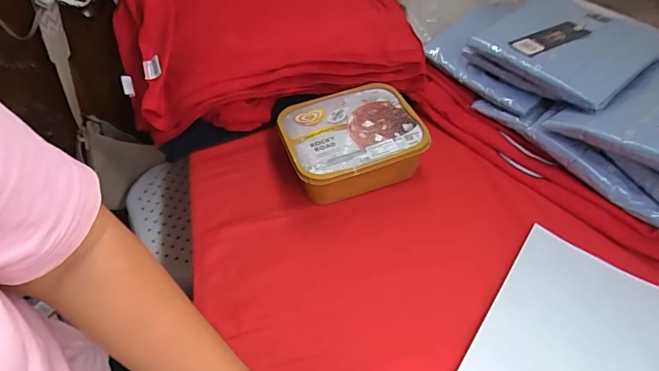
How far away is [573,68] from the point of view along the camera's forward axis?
1.855ft

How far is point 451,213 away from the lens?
572 millimetres

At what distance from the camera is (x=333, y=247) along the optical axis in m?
0.543

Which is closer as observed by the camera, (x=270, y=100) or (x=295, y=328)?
(x=295, y=328)

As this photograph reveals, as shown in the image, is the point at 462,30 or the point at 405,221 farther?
the point at 462,30

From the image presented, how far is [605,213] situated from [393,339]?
0.346 m

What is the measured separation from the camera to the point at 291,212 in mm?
585

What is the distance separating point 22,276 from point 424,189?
48.6cm

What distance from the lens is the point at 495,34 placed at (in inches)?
27.33

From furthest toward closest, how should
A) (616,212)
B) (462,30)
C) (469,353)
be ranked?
(462,30)
(616,212)
(469,353)

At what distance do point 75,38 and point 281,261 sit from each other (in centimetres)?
59.2

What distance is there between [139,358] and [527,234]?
0.478m

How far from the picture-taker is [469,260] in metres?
0.525

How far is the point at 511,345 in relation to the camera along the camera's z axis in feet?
1.474

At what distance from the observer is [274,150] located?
0.661 metres

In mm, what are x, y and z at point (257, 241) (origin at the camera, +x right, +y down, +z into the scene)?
(-99, 77, 553)

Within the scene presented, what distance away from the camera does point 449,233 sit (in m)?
0.552

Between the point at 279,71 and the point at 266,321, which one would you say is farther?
the point at 279,71

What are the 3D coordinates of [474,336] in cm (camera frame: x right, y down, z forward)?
(16.5, 17.2, 45.4)

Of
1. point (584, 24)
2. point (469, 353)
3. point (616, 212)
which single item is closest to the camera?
point (469, 353)

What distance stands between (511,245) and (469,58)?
12.58 inches

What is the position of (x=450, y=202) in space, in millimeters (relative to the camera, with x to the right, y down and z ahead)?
(178, 25, 587)

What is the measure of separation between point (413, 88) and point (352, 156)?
0.226 meters
